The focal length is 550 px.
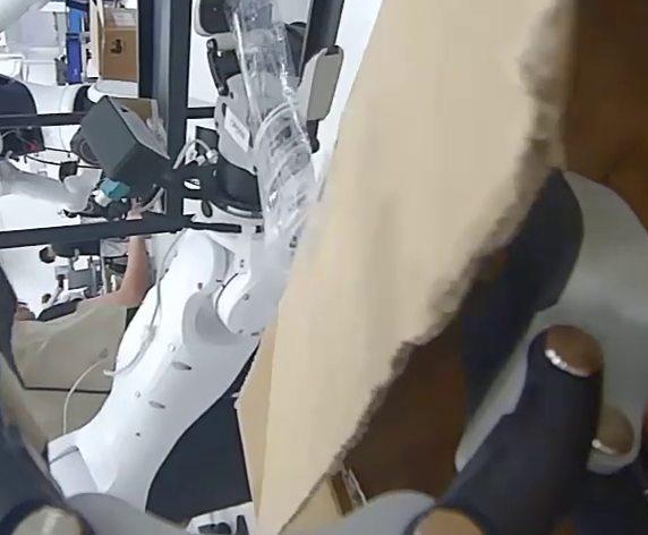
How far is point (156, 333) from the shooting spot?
0.501 meters

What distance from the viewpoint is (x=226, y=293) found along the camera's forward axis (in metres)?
0.461

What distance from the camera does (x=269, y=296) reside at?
1.526 ft

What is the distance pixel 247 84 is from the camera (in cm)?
36.6
